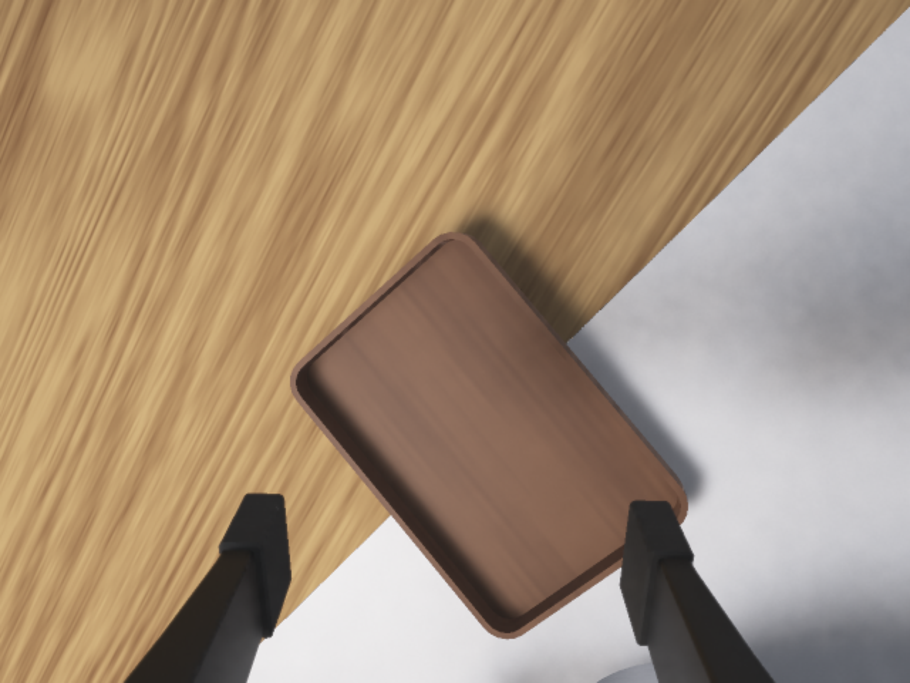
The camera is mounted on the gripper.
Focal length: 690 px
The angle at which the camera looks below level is 76°.
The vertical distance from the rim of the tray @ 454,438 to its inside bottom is 8 mm.
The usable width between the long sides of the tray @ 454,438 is 67 mm.
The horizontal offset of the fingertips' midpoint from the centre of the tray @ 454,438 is 7 mm.
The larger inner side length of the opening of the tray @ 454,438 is 99 mm.
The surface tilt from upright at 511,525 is 90°.
